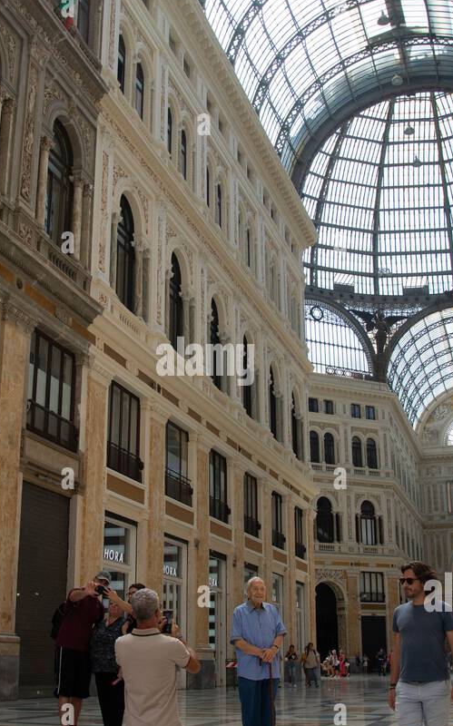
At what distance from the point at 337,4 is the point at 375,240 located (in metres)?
21.2

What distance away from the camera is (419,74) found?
169ft

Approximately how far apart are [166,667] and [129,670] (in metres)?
0.23

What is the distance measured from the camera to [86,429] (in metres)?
17.8

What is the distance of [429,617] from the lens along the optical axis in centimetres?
541

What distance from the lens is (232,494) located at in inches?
1057

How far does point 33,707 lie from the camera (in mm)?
12990

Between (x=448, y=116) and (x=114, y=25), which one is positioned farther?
(x=448, y=116)

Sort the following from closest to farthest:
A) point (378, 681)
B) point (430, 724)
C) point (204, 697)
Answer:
point (430, 724) < point (204, 697) < point (378, 681)

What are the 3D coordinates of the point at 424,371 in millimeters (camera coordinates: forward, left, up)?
(75142, -17457, -813)

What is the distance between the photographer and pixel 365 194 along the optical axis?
6080cm

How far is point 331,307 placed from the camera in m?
60.5

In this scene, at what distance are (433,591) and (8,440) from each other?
10.6 meters

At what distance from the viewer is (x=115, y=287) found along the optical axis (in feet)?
67.3

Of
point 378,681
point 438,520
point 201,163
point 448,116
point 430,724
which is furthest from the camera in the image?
point 438,520

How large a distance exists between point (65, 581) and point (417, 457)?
60.6m

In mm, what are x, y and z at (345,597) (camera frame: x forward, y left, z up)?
(52209, -7407, -14638)

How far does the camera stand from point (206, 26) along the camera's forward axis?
27.6 metres

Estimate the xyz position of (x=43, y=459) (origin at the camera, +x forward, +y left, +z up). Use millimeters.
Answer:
(15986, 3503, -1851)

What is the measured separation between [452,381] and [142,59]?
61451 millimetres

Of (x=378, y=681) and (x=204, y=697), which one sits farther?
(x=378, y=681)

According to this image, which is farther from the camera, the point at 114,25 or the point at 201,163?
the point at 201,163

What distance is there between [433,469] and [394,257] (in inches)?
876
